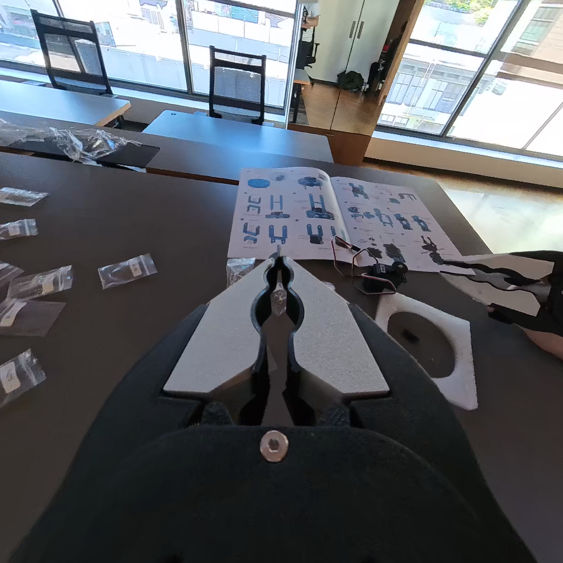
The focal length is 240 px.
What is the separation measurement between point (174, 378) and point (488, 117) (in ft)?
15.137

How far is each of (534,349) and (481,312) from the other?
7.3cm

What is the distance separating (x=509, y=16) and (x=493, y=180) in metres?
1.805

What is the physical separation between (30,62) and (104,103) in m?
2.438

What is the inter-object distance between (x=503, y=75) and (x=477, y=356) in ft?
13.861

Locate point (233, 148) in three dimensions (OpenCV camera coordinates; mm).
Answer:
(-120, -329, 586)

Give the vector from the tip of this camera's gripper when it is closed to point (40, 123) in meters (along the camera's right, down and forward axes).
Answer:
(-0.540, -0.342, 0.378)

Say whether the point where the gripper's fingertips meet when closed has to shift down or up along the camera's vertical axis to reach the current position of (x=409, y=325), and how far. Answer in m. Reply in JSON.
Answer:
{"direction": "down", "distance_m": 0.073}

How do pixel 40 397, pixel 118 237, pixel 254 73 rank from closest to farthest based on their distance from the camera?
1. pixel 40 397
2. pixel 118 237
3. pixel 254 73

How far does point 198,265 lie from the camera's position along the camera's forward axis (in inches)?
13.16

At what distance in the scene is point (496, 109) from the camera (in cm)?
301.2

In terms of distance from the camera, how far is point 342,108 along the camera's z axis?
2480 millimetres

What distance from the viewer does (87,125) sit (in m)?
0.553

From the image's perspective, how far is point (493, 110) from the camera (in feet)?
9.940

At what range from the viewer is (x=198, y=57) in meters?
2.677

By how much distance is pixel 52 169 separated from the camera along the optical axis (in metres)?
0.431

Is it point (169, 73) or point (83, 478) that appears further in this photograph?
point (169, 73)

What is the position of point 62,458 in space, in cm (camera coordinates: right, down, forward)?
(-17.5, 14.1, 18.8)

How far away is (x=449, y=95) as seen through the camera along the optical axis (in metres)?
2.929

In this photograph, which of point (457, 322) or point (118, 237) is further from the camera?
point (118, 237)

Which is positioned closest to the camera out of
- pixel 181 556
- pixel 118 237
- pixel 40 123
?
pixel 181 556

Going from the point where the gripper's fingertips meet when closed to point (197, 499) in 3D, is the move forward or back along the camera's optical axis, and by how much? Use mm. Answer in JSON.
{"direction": "back", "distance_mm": 110}

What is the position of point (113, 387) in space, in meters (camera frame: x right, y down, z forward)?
(-0.160, 0.101, 0.225)

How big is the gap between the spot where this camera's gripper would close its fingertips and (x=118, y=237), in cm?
31.2

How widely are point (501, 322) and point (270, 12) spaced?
352.2 centimetres

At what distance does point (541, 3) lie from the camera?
92.08 inches

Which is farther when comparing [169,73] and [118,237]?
[169,73]
